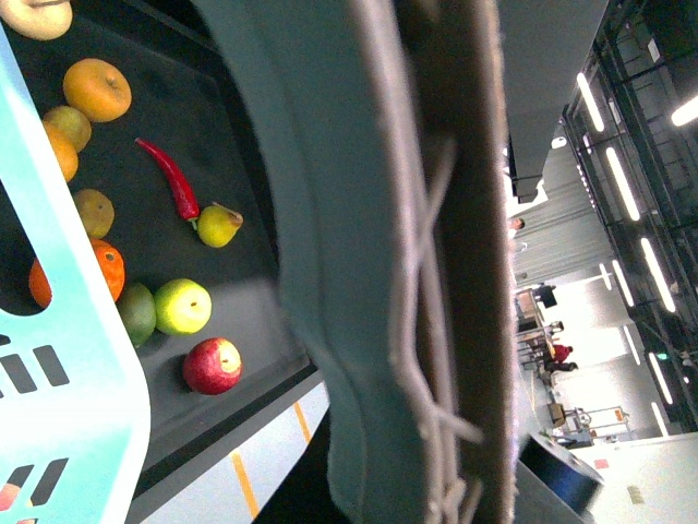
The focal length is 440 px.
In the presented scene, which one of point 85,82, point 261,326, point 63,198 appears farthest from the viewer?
point 261,326

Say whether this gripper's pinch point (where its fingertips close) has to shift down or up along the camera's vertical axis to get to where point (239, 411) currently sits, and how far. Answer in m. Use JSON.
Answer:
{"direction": "down", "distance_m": 0.210}

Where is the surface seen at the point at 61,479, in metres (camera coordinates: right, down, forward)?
(-0.134, 0.100, 0.201)

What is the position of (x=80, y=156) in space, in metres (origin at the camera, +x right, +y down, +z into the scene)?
(-0.362, -0.148, 0.581)

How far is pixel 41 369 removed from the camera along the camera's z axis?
0.21m

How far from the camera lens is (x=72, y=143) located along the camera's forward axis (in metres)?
0.53

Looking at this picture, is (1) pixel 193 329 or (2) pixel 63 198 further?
(1) pixel 193 329

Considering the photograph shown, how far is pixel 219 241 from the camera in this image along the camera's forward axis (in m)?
0.74

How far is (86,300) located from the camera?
0.20 meters

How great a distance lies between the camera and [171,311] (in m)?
0.58

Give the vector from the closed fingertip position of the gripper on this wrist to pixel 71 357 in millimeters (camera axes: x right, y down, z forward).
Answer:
(-144, 23, 108)

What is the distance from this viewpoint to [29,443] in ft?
0.73

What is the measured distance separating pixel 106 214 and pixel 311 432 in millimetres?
564

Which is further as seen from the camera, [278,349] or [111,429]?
[278,349]

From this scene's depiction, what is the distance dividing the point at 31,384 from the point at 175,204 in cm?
53.9

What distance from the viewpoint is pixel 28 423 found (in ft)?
0.74

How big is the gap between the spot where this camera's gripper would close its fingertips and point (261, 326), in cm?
74.2

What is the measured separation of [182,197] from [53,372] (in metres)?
0.54

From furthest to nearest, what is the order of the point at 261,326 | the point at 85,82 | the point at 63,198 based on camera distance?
the point at 261,326
the point at 85,82
the point at 63,198

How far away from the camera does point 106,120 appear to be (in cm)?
59.7

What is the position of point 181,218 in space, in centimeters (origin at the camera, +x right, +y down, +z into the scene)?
(-27.7, -7.9, 72.1)

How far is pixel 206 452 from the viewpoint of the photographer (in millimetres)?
577

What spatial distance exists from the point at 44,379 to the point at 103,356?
35 mm

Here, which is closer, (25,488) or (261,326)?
(25,488)

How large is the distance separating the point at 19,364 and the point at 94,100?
47.3 cm

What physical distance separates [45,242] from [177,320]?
0.41 meters

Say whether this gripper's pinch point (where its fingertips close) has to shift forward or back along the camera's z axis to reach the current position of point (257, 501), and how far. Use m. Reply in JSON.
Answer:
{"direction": "back", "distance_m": 0.044}
